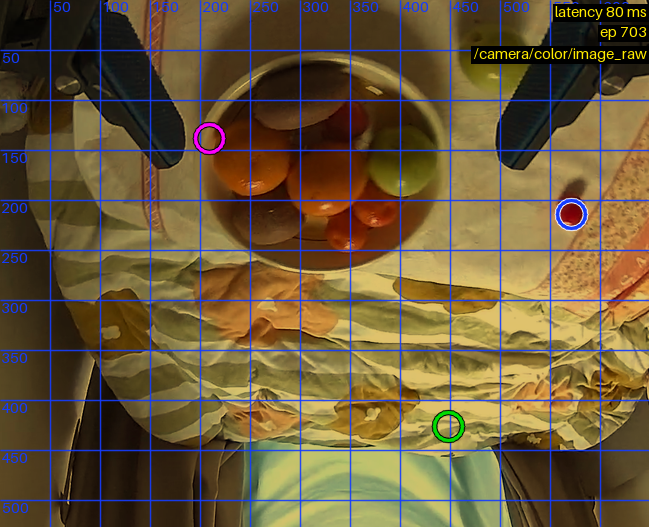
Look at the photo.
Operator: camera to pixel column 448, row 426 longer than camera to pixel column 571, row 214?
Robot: Yep.
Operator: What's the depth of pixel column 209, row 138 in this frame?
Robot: The depth is 0.257 metres.
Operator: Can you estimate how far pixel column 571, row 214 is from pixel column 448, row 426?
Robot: approx 0.982 metres
